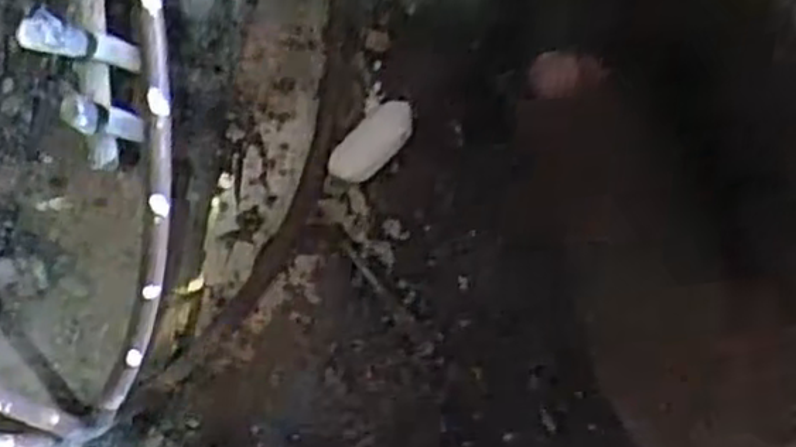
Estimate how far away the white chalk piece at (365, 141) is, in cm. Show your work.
Edges: (410, 103), (337, 179)
Physical size ~ 2.6 cm
Size in pixels = sqrt((410 - 337)**2 + (179 - 103)**2) = 105 px
Focal length ~ 970 px
Depth = focal length * physical size / size in pixels = 970 * 2.6 / 105 = 24.0 cm
